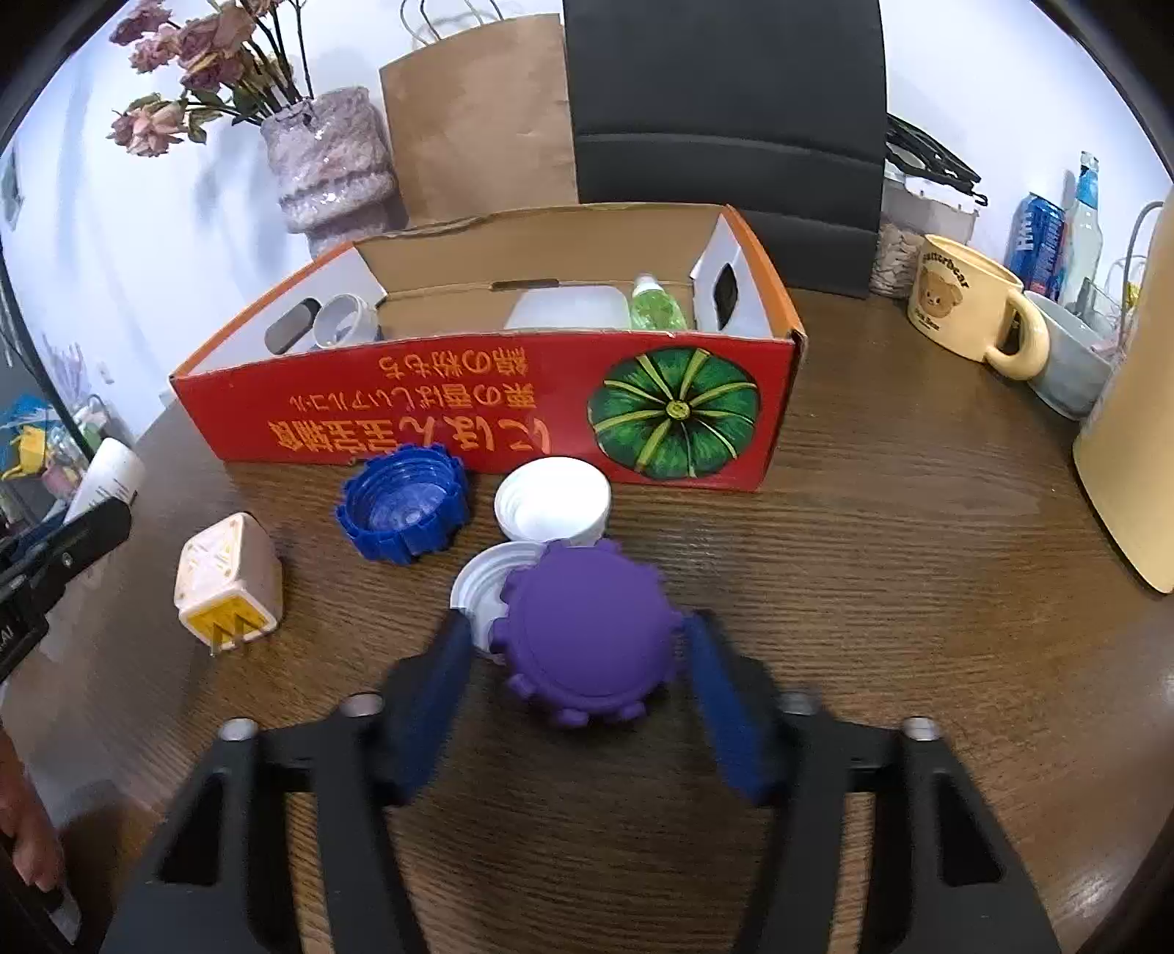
(1) Give the 3D coordinates of the green bottle relative to the camera origin, in inches, with the axis convention x forward, y right, z down.
Solution: (9.1, 1.6, -4.2)
(2) With the camera at the origin and axes x forward, y right, z down, what are the coordinates of the white lid in inches?
Solution: (5.4, -1.2, 1.2)
